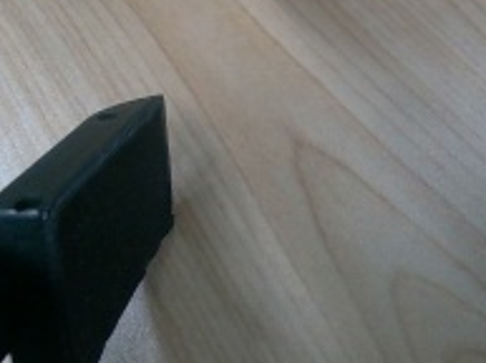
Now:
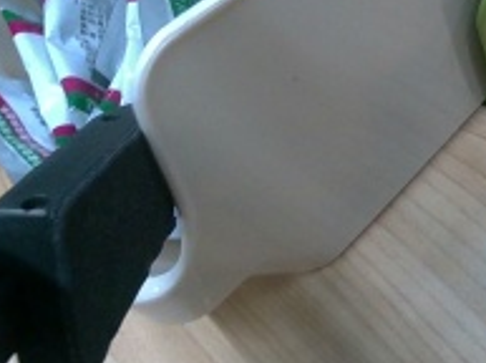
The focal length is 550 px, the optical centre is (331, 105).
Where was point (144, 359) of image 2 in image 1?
[160, 1]
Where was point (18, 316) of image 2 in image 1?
on the gripper
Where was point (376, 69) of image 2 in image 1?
out of view
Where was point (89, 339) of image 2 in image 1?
on the gripper
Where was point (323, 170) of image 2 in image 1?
out of view
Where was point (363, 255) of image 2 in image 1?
out of view
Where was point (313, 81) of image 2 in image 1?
out of view
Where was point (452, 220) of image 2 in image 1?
out of view
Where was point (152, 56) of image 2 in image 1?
out of view
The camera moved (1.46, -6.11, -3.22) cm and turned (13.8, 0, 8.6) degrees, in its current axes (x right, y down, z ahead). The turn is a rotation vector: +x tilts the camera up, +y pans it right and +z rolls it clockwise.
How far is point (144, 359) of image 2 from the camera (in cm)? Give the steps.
In image 1: (160, 1)
Lens distortion: small
Corrected for the turn = (160, 1) rotated by (-13.8, 0, -8.6) degrees = (158, 161)
Parallax in y = 161 - 359 = -198 px
Pixels from centre = 161 - 105 = 56 px
Depth = (focal length * move down - pixels from centre * move ahead) / parallax = (550 * (-6.11) - 56 * (-3.22)) / (-198) = (-3360.5 - (-180.32)) / (-198) = -3180.18 / (-198) = 16.1 cm
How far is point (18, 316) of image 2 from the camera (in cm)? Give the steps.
In image 1: it moves with the camera, so can't triangulate
Estimated depth ≈ 6.4 cm
